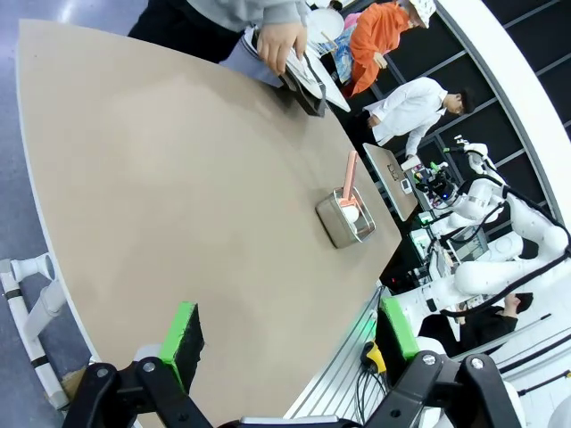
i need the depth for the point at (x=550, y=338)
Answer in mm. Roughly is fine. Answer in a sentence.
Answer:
I'd say 2267 mm.
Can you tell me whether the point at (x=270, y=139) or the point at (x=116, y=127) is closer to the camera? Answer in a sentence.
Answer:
The point at (x=116, y=127) sits closer.
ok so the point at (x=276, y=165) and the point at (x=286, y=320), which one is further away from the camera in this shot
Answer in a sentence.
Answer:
The point at (x=276, y=165) is the farther one.
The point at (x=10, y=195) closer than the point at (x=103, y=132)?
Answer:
no
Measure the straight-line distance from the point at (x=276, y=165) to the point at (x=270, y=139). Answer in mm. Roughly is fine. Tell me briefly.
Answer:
Straight line: 72 mm.
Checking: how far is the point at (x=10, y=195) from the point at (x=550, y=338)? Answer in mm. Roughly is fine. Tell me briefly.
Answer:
Looks like 4078 mm.
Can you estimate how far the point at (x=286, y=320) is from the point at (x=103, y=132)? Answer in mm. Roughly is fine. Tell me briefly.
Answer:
approx 339 mm
